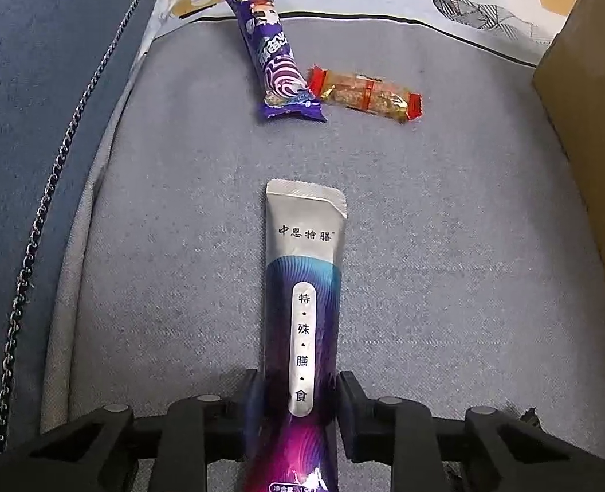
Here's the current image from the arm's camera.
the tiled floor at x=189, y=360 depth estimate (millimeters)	No tiled floor visible.
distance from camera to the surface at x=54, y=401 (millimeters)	148
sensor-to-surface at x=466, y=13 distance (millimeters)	334
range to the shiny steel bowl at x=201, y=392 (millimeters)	Not visible.
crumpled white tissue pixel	Not in frame.
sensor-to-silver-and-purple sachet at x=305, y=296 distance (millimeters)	167
